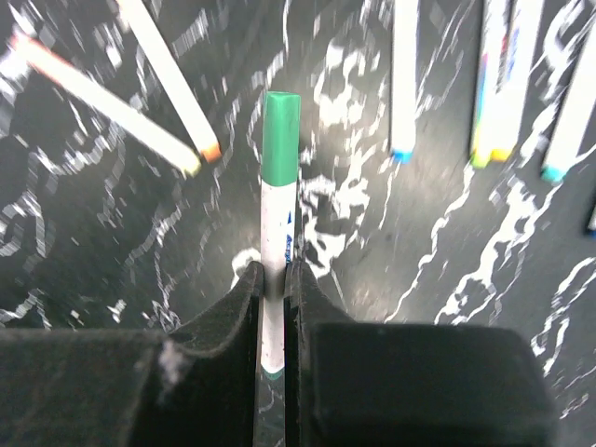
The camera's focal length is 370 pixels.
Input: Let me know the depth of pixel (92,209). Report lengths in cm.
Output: Roughly 23.6 cm.
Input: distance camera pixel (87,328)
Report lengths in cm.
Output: Roughly 25.3 cm.
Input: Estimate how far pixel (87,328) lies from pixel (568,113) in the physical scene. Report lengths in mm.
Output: Roughly 332 mm.
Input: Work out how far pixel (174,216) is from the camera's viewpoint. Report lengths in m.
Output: Roughly 0.234 m.
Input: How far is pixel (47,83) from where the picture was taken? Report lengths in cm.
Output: Roughly 22.2 cm.
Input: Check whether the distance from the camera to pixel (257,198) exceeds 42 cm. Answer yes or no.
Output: No.
